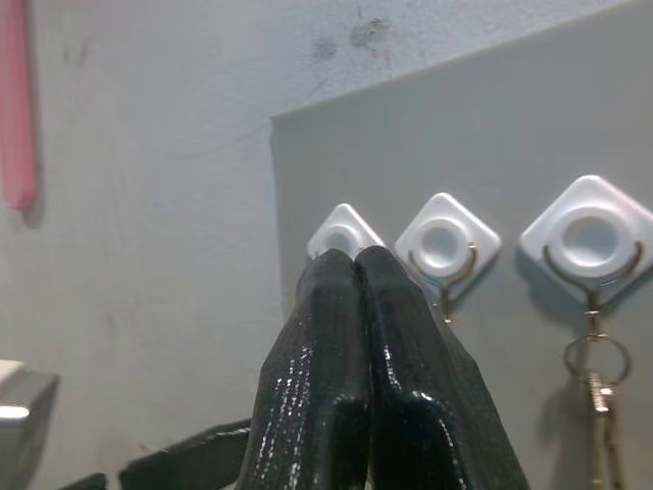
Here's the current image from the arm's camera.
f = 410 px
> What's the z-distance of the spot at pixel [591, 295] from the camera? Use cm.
16.2 centimetres
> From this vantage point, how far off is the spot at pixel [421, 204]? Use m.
0.206 metres
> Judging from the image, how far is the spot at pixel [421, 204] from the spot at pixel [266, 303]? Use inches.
5.1 inches
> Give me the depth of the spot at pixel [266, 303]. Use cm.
28.2 centimetres
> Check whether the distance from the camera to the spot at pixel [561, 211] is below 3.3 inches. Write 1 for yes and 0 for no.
0
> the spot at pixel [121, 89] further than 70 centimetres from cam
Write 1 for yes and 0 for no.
0
